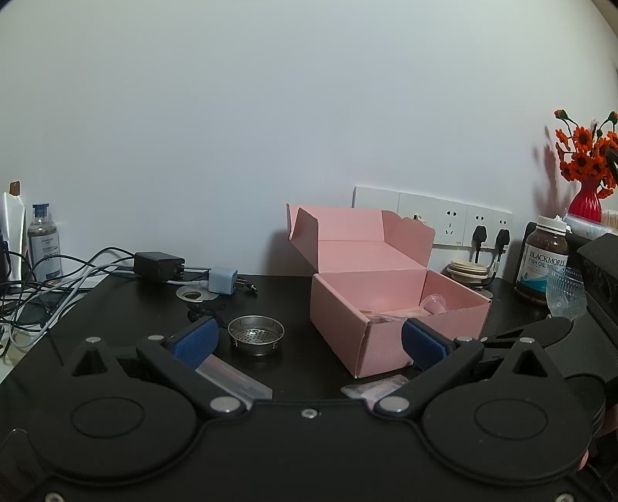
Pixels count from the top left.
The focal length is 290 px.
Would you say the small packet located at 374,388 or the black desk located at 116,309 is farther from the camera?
The black desk, I'd say.
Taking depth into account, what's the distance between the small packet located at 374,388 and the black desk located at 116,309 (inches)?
approx 11.8 inches
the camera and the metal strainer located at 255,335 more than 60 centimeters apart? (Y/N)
N
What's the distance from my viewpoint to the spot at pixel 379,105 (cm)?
Close to 46.3 centimeters.
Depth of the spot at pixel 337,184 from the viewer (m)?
Approximately 0.484 meters.
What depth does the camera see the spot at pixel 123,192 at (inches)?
That's 16.2 inches.
